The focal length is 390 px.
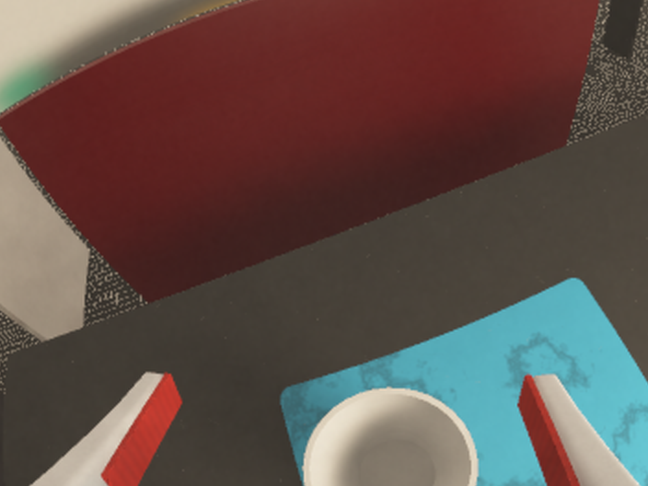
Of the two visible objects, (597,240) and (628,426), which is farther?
(597,240)

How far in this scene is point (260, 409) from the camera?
269 mm

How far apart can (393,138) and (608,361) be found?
0.54 meters

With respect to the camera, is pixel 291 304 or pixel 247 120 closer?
pixel 291 304

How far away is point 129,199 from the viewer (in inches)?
23.93

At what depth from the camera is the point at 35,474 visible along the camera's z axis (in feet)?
0.83

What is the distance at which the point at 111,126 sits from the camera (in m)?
0.50

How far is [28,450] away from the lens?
26.7cm

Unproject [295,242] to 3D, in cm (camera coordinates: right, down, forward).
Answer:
(-5.9, -0.2, 81.4)

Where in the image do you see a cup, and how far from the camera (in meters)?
(391,468), 0.223 meters

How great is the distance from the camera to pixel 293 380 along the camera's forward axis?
0.28 metres

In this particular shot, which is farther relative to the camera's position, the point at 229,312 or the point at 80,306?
the point at 80,306

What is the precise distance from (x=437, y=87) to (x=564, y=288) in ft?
1.54

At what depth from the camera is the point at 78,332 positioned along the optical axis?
1.115 ft

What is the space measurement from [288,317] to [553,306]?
0.691 ft

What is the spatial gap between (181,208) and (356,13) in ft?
1.42

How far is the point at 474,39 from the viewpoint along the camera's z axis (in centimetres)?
56.3

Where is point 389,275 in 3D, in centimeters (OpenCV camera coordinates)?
(5.3, 2.7, 31.6)
